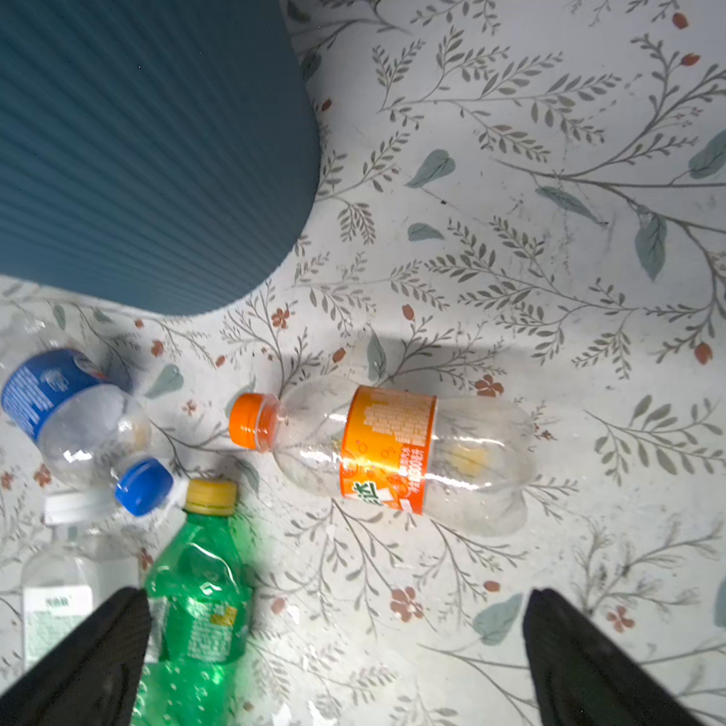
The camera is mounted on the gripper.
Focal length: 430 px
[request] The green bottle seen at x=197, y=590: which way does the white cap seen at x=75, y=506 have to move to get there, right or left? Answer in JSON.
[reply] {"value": "right"}
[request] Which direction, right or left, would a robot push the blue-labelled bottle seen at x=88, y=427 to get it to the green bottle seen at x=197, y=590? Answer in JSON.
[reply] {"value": "right"}
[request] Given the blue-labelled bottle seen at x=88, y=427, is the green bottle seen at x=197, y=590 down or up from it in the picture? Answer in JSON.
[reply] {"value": "down"}
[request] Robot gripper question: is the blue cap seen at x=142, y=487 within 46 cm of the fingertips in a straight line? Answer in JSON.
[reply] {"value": true}
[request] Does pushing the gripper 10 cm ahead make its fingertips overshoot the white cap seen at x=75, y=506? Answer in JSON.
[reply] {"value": false}
